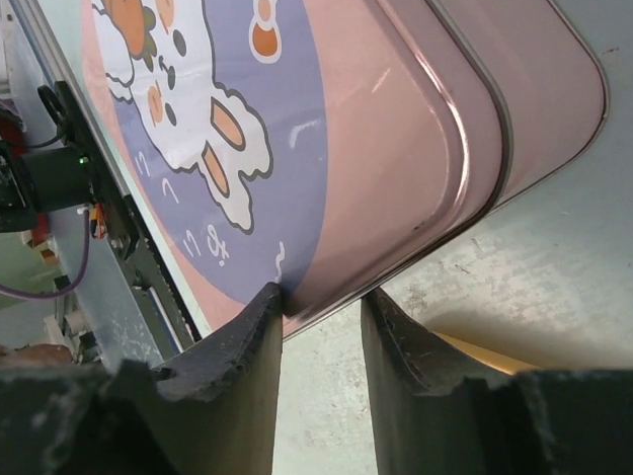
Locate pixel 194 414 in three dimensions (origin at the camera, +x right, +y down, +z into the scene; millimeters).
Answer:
(-15, 22, 55)

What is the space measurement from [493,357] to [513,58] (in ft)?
0.374

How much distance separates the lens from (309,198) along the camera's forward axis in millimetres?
114

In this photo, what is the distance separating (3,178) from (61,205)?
59 millimetres

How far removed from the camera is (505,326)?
0.159m

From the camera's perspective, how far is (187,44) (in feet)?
0.450

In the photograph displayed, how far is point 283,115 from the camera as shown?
4.38 inches

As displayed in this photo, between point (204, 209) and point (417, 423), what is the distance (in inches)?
4.92

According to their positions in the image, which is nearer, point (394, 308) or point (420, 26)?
point (420, 26)

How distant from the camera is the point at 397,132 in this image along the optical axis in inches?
3.30

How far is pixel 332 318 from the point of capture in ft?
0.790

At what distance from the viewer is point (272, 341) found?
0.125 m

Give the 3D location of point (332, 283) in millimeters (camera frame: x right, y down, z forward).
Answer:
(4, 12, 119)

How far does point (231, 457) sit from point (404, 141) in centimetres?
6.5

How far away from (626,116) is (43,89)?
52.9cm

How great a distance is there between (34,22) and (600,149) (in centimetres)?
58.7

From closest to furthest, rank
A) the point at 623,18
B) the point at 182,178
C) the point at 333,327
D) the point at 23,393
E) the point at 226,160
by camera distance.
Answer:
the point at 23,393, the point at 623,18, the point at 226,160, the point at 182,178, the point at 333,327

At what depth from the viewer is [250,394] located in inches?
3.57

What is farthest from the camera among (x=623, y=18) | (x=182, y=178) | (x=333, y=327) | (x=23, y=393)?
(x=333, y=327)

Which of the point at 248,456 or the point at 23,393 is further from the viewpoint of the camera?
the point at 248,456

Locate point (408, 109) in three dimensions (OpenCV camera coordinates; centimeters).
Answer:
(1.7, -2.4, 8.0)

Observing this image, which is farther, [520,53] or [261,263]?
[261,263]

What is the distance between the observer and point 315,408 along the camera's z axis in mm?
286
